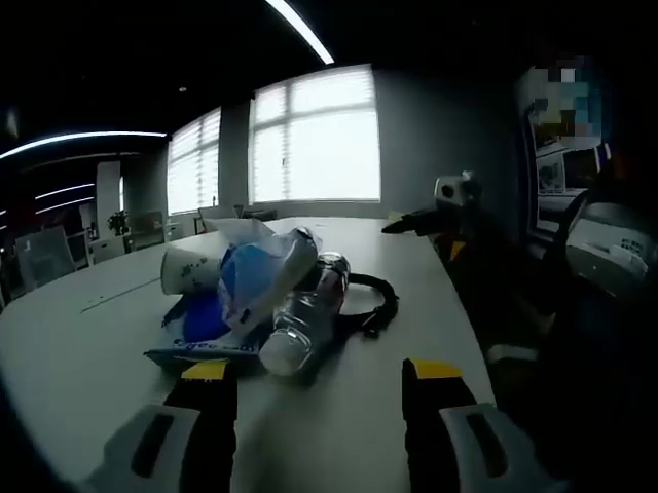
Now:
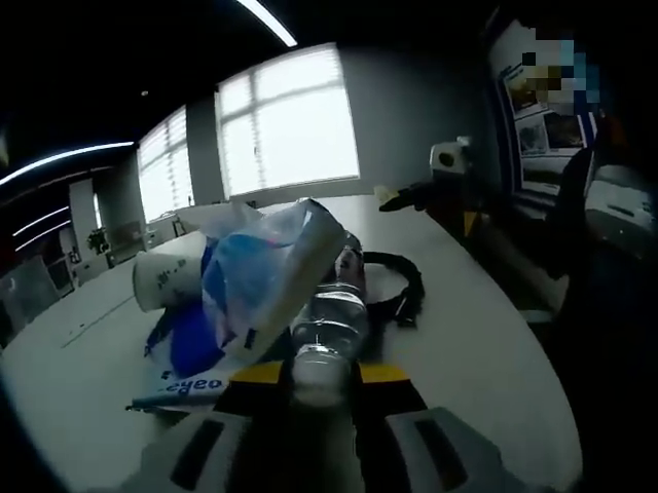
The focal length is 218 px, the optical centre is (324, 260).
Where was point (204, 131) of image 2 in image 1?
[236, 135]
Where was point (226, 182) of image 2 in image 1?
[252, 188]
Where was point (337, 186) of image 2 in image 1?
[357, 207]
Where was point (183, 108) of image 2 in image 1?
[218, 109]
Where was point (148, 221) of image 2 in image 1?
[170, 213]
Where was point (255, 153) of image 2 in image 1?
[283, 164]
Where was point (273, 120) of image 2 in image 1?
[304, 135]
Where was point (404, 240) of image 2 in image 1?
[399, 268]
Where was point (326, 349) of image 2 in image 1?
[294, 335]
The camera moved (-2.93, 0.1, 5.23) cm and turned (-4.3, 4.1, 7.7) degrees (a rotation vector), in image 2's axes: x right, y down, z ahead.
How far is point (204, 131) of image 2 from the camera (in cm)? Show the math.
In image 1: (236, 135)
Lens distortion: too large to triangulate
Depth ~ 235.2 cm
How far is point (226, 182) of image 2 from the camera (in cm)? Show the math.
In image 1: (252, 188)
Lens distortion: too large to triangulate
Depth ~ 258.3 cm
